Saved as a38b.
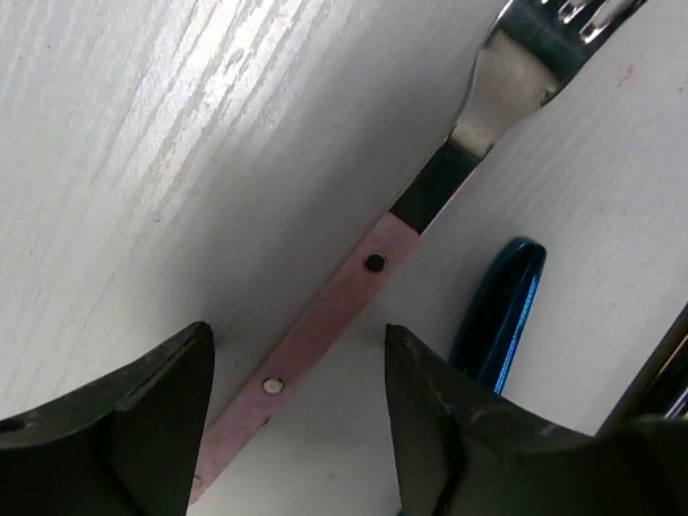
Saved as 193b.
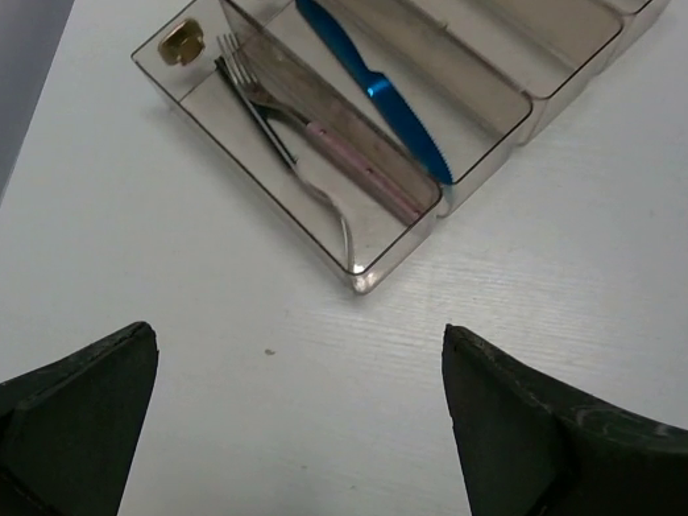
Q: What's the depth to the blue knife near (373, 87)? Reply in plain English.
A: In camera coordinates, the blue knife near (373, 87) has a depth of 40.0 centimetres.
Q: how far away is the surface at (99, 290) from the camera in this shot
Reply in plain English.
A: By my estimate, the surface at (99, 290) is 38.3 centimetres from the camera.
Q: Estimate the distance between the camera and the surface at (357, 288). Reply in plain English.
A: Relative to the camera, the surface at (357, 288) sits at a depth of 36.0 centimetres.
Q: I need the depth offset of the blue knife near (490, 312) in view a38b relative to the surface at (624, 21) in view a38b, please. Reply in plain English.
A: Seen from the camera, the blue knife near (490, 312) in view a38b lies further off than the surface at (624, 21) in view a38b by about 2.0 centimetres.
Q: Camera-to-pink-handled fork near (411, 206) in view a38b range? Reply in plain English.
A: The range from the camera to the pink-handled fork near (411, 206) in view a38b is 13.3 centimetres.
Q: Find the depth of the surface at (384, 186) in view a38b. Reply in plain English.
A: From the lens, the surface at (384, 186) in view a38b is about 13.5 centimetres away.
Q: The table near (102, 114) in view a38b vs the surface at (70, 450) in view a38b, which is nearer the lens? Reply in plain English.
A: Of the table near (102, 114) in view a38b and the surface at (70, 450) in view a38b, nearest the camera position is the surface at (70, 450) in view a38b.
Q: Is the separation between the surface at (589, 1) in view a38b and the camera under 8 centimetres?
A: Nope
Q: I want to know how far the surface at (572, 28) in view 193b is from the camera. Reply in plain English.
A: From where the picture was taken, the surface at (572, 28) in view 193b is about 37.8 centimetres away.
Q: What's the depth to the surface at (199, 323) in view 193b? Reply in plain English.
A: From the lens, the surface at (199, 323) in view 193b is about 36.8 centimetres away.
